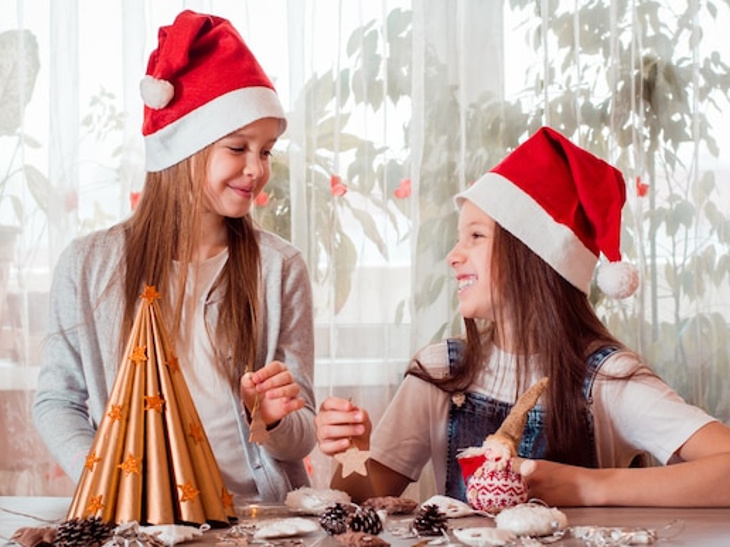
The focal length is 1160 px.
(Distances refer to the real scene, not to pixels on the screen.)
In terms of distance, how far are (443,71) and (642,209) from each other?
0.54 meters

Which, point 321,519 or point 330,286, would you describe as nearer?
point 321,519

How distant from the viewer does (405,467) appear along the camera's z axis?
1.82m

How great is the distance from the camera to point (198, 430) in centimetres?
125

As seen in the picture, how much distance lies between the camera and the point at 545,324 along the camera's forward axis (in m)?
1.76

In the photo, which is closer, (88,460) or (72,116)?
(88,460)

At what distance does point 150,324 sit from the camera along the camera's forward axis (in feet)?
4.10

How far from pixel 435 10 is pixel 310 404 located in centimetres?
112

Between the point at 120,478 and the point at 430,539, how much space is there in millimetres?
327

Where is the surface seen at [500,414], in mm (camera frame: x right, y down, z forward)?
(205, 214, 1756)

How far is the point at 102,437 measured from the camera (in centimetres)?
121

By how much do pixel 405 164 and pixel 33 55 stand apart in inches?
33.4

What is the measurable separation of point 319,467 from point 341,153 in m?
0.69

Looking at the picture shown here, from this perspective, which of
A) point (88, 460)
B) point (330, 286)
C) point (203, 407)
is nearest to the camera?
point (88, 460)

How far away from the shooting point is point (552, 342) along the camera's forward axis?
1745mm

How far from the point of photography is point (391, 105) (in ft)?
8.35

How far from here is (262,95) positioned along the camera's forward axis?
1.80 m

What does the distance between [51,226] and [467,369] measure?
1116 millimetres

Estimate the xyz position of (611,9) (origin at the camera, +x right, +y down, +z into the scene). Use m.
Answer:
(0.55, -0.59, 2.57)

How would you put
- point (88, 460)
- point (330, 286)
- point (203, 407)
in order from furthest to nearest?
point (330, 286), point (203, 407), point (88, 460)

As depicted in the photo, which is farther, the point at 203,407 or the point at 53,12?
the point at 53,12

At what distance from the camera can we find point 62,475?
2.52 meters

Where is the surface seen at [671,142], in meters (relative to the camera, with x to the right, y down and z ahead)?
(0.69, -0.30, 2.60)
